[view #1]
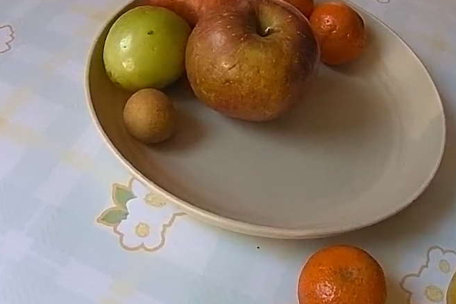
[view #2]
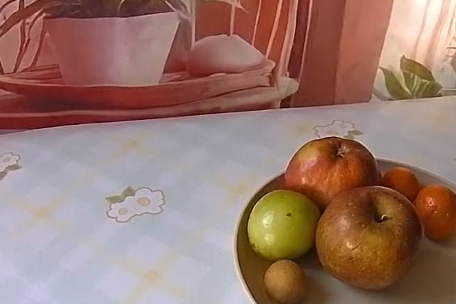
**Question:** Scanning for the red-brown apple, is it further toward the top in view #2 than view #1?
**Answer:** no

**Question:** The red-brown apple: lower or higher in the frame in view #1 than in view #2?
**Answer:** higher

